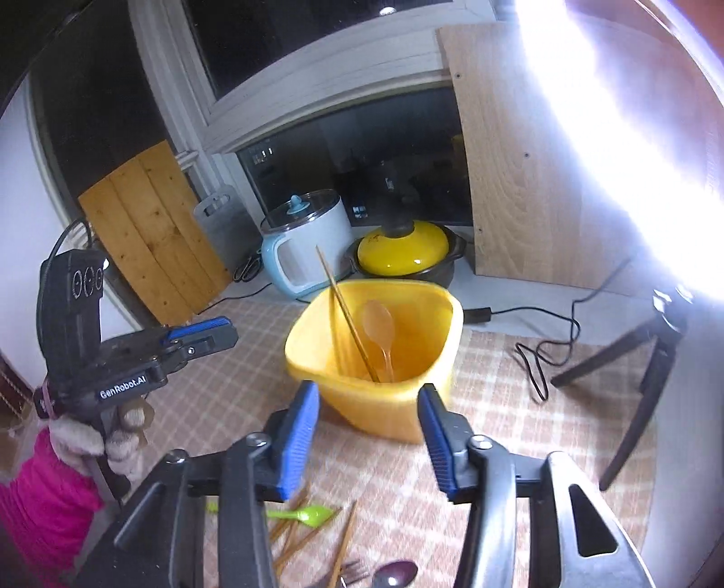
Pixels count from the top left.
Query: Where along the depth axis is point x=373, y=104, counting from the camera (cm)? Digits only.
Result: 42.0
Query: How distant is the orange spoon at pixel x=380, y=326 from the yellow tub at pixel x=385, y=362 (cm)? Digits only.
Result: 4.5
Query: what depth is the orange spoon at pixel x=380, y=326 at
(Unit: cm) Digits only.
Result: 29.3
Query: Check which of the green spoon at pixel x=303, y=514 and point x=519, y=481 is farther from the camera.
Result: green spoon at pixel x=303, y=514
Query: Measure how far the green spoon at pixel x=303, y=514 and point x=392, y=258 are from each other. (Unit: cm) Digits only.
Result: 35.3
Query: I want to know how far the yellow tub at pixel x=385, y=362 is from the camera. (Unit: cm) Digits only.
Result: 30.9
